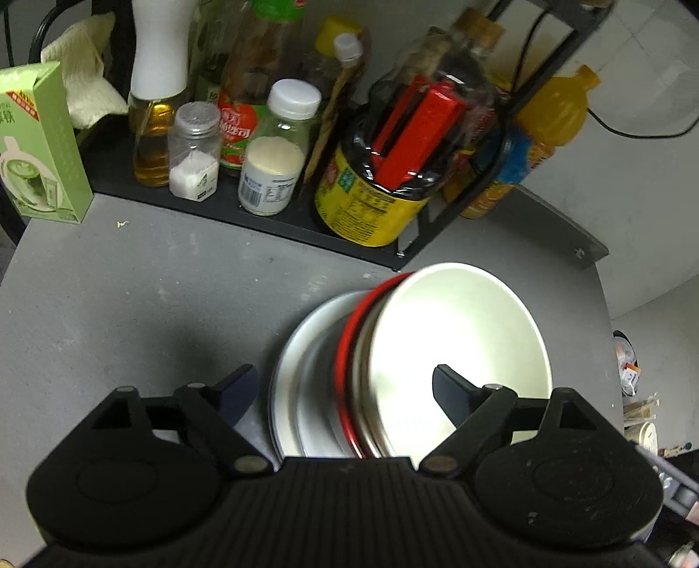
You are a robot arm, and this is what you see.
[request] At what distance from the camera does the yellow printed tin at (362, 209) appear? Use metres.
[reply] 0.270
[request] How far does the camera sit from the spot at (345, 92)? Use metres.
[reply] 0.230
[request] Work out how far the black rack at (260, 222) is from the camera's viewpoint. Use metres.
[reply] 0.289
[request] What's the distance to the white bowl at (458, 349) from the camera position? Use metres.
[reply] 0.213
[request] Give me the range from the camera to the spot at (374, 202). Use metres.
[reply] 0.259
[request] Compared to the red-rimmed bowl at (345, 349), how much farther from the lens is the plain grey desk at (153, 284)? Use metres.
[reply] 0.069
